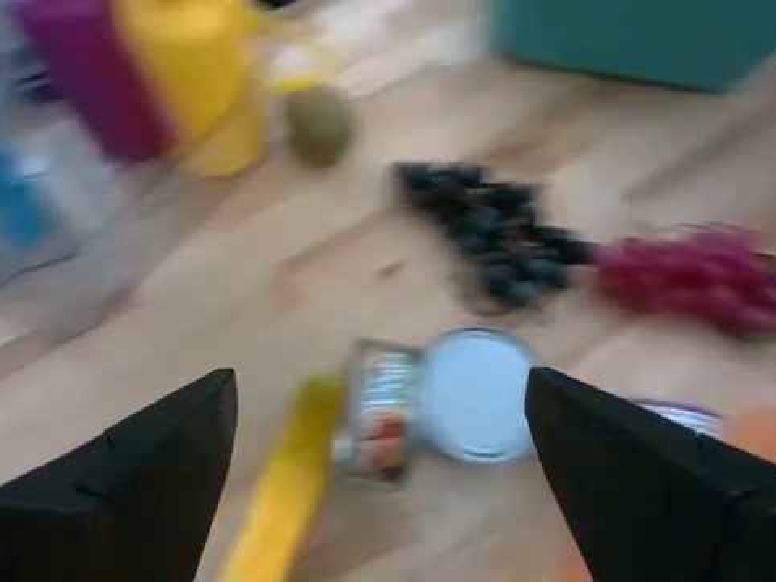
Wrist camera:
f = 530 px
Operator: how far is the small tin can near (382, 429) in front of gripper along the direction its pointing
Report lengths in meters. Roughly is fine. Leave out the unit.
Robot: 0.13
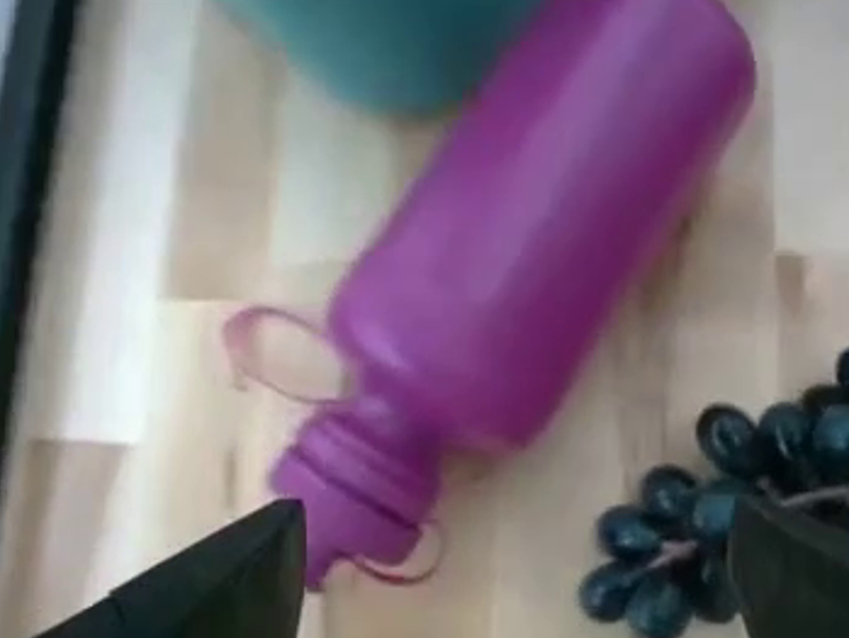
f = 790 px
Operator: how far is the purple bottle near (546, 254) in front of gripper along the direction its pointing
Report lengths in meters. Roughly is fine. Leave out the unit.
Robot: 0.10
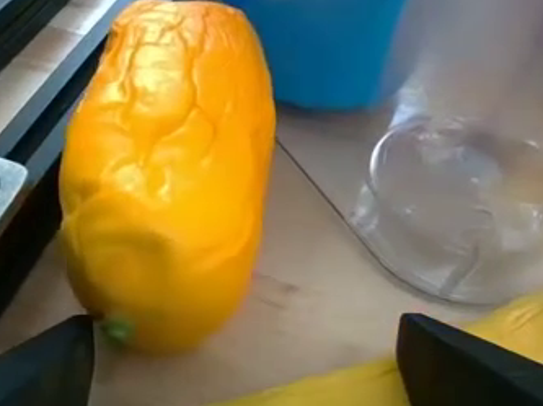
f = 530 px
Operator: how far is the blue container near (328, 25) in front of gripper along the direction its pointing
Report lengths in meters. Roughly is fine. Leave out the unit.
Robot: 0.08
